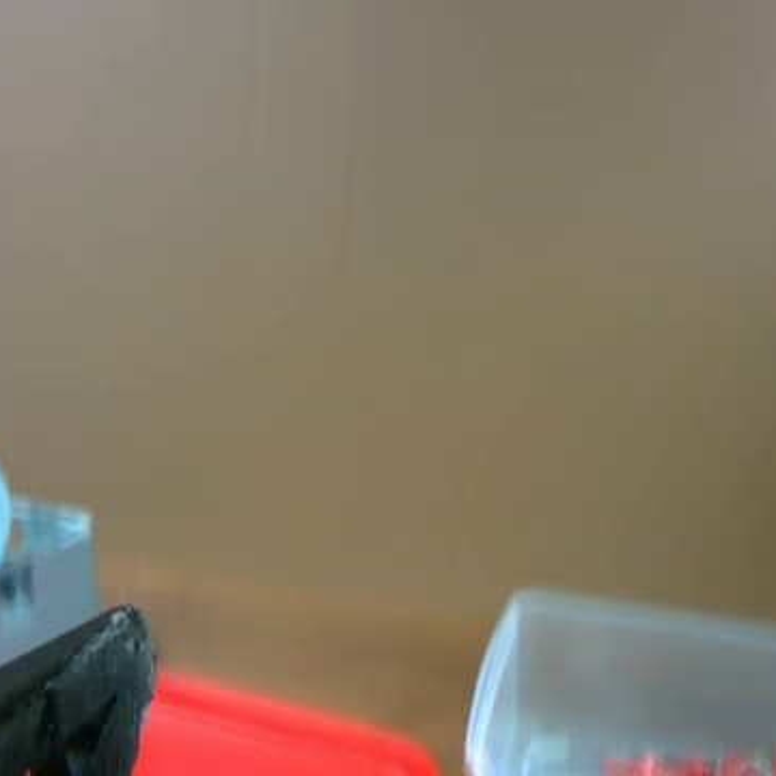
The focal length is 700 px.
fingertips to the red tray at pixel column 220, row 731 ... 0.448 meters
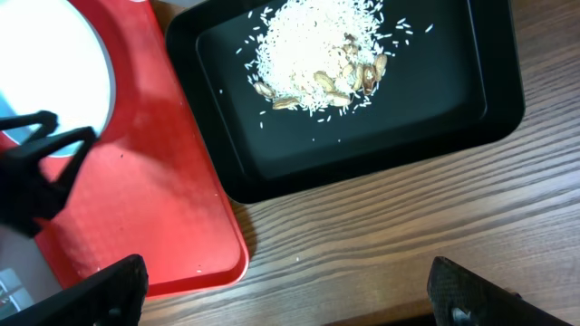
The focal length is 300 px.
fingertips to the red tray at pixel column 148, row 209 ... 0.324 meters
